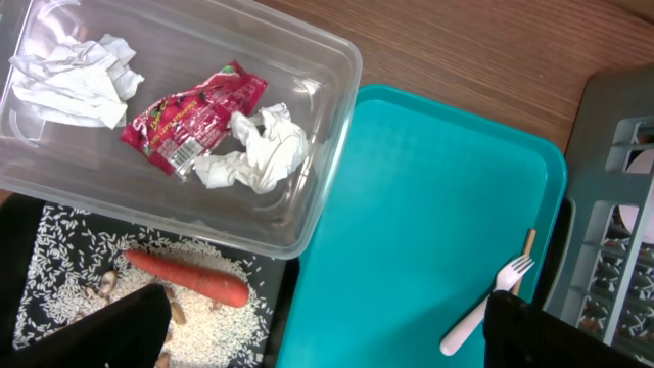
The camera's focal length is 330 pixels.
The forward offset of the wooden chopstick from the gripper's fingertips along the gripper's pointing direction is twenty-eight centimetres.
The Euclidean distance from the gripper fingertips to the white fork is forty-one centimetres.
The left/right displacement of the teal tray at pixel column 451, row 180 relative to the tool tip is fifteen centimetres right.
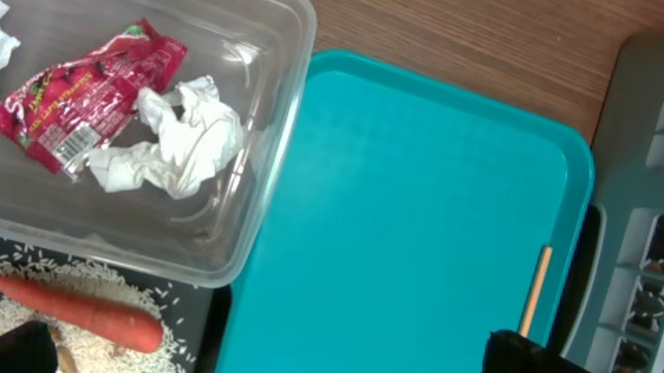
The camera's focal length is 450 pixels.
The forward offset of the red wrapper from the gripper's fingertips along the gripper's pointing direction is twenty-four centimetres.
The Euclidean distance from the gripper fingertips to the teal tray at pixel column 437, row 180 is thirty-four centimetres.
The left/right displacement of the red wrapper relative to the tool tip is fifteen centimetres left.
